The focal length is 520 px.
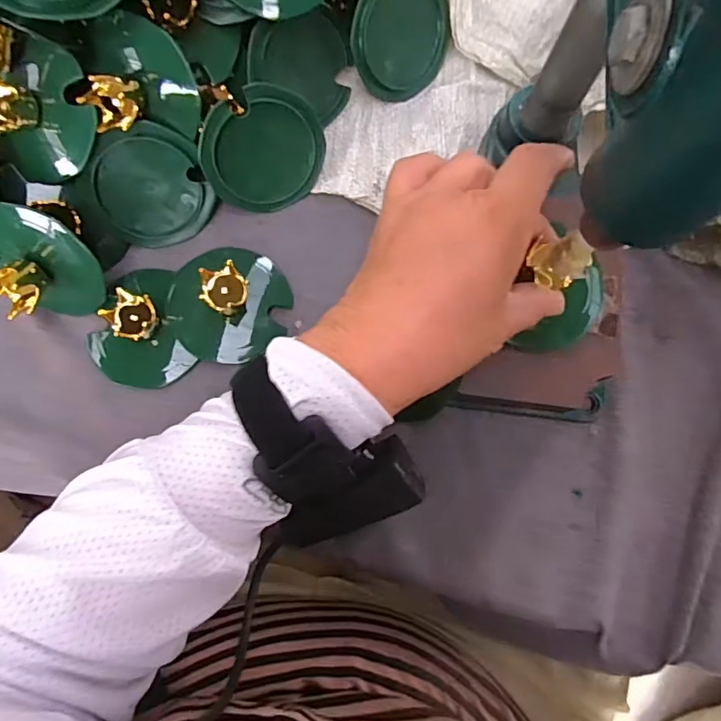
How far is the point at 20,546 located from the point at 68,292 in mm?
148

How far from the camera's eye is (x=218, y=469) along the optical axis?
0.208 metres

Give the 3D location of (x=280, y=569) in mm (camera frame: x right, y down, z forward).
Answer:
(-64, 166, 412)

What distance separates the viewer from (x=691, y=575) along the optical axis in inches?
11.88

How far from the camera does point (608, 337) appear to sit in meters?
0.305

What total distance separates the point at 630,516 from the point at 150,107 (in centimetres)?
36.5

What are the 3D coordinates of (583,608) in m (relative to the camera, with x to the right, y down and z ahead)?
(0.126, 0.141, 0.300)

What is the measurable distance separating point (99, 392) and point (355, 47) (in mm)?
266

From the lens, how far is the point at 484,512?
31.5 cm

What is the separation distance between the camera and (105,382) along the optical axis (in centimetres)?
31.5

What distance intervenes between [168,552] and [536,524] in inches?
8.36

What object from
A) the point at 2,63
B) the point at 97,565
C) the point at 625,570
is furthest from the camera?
the point at 625,570

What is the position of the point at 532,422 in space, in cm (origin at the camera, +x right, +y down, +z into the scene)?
(10.5, 3.8, 32.2)

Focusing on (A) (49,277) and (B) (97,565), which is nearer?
(B) (97,565)

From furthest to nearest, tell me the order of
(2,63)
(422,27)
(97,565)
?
(422,27) > (2,63) > (97,565)

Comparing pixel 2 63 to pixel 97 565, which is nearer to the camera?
pixel 97 565

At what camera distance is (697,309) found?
34.3cm

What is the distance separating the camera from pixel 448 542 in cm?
31.3

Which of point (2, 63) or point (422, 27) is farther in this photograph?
point (422, 27)

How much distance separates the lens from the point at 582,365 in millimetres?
299

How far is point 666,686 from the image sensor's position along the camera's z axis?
3.087 ft

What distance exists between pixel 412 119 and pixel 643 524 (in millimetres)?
296

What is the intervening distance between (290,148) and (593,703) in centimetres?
44.1
